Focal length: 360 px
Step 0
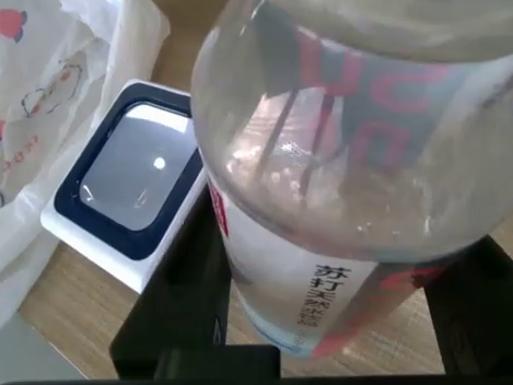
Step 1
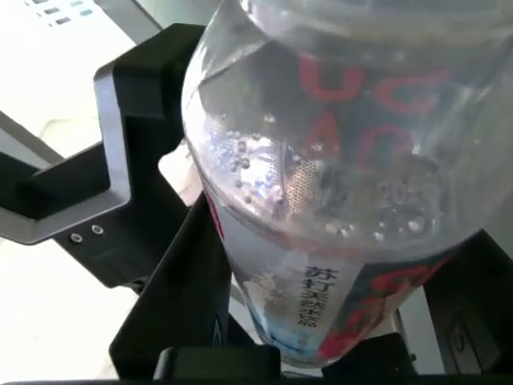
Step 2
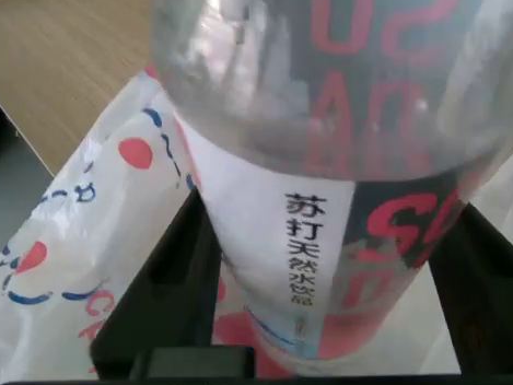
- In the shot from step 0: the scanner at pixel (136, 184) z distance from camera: 19.6 centimetres
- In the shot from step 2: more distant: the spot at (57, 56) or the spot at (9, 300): The spot at (57, 56)
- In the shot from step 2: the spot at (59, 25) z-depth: 42.1 centimetres
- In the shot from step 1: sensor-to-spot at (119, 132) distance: 19.8 centimetres
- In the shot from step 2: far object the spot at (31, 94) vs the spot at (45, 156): The spot at (31, 94)
